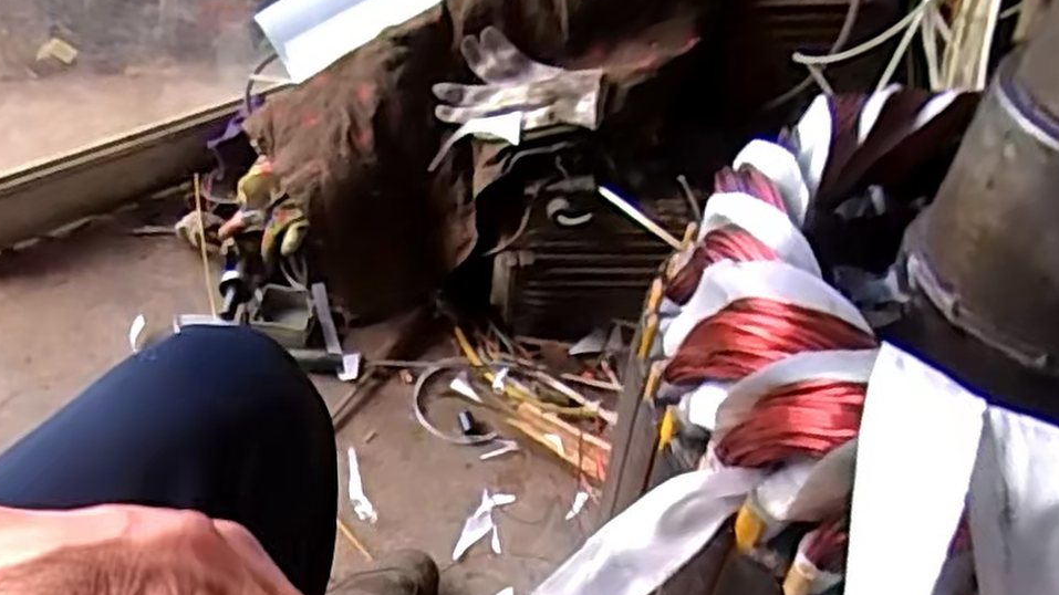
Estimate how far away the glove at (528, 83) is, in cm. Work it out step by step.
Edges: (433, 85), (600, 91)
Real size ~ 19.6 cm
Size in the image = sqrt((600 - 433)**2 + (91 - 85)**2) = 167 px
Focal length ~ 880 px
Distance from the camera = focal length * real size / size in the image = 880 * 19.6 / 167 = 103.3 cm
